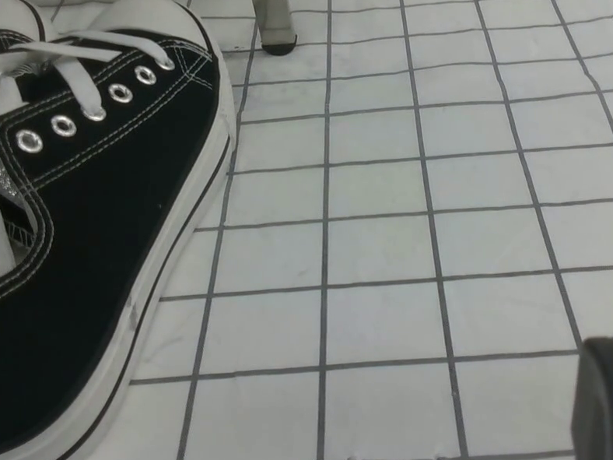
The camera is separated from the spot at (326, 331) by 27.2 cm.
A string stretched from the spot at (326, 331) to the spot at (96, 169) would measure 10.9 cm.
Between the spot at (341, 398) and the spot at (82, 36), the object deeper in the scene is the spot at (82, 36).
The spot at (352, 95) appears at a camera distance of 38.1 cm.
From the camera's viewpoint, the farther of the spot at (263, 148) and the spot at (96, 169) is the spot at (263, 148).
